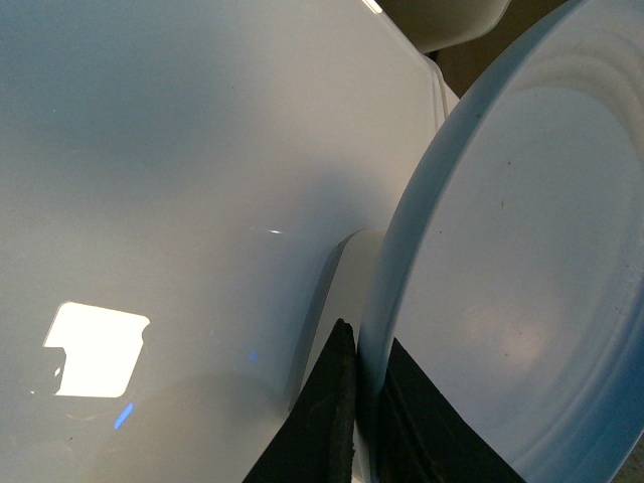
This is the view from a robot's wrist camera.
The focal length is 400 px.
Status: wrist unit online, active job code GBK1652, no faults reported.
Q1. Please estimate how far pixel (76,142) lies from pixel (257,361). Answer in inches. Just the number.
A1. 9.9

Q2. How far from pixel (493,95) is pixel (447,296)? Answer in inches. Just the number.
A2. 2.4

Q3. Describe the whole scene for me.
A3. A pale, round plate or shallow dish is held by its rim in black gripper fingers, filling the right side of the view. Behind it is a smooth, glossy whitish-grey surface with a bright reflection at the lower left. A pale curved shape and a patch of brown show at the top.

Q4. Would you say the plate at (513,292) is behind pixel (493,95), depth-wise, from the camera's view?
A4. Yep.

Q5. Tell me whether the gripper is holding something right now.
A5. Yes, the black gripper has hold of a rim.

Q6. how far away is pixel (634,209) from the plate at (513,292)
Answer in inches. Just the number.
A6. 3.2

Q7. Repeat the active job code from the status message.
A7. GBK1652

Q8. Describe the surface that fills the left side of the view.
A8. It is a smooth, glossy, whitish-grey surface that reflects bright light.

